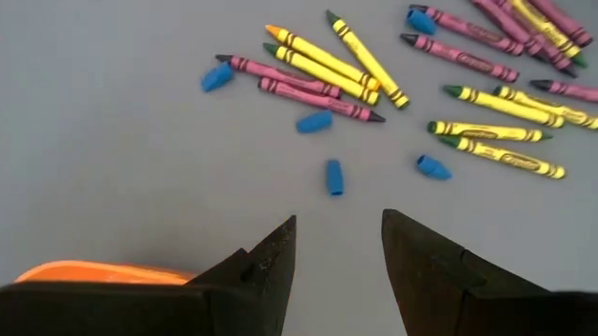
When point (231, 243) and point (402, 255) are compared by distance to the camera, the closer is point (402, 255).
The camera sees point (361, 315) at a depth of 7.8 inches.
Taking depth into account, point (231, 243) and point (361, 315) are 3.8 inches apart.
distance from point (107, 79) to point (402, 255) is roughly 8.7 inches
Point (41, 97) lies at roughly 8.2 inches from the camera.
Point (309, 312) and point (511, 148) sit about 7.3 inches from each other.
